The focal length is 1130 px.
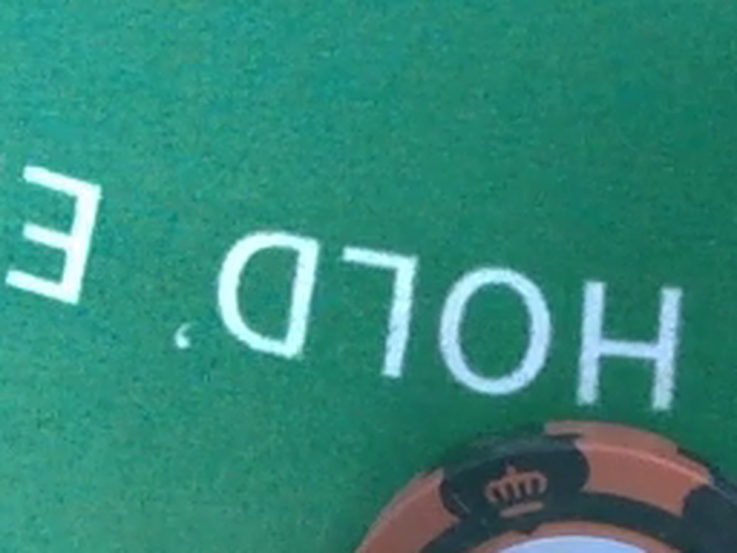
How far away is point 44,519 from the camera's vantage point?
0.104m

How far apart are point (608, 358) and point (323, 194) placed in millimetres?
27

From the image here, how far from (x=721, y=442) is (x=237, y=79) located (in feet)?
0.160

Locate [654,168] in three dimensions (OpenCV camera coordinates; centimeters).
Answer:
(2.2, -0.9, 8.7)

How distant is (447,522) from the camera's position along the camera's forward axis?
0.085 metres

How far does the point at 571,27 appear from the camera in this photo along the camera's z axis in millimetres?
86

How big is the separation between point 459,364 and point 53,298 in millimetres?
34

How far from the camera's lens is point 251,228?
0.312 feet

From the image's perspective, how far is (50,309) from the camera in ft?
0.329

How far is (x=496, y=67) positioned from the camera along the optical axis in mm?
88

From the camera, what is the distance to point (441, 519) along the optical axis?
85 mm

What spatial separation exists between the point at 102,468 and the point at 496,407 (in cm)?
3.5

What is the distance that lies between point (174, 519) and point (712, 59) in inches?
2.34

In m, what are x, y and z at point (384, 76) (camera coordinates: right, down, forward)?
(0.001, -0.016, 0.090)

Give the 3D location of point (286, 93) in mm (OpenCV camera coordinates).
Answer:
(-6, -14, 92)

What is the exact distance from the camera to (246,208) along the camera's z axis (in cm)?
9.5

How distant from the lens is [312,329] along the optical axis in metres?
0.095
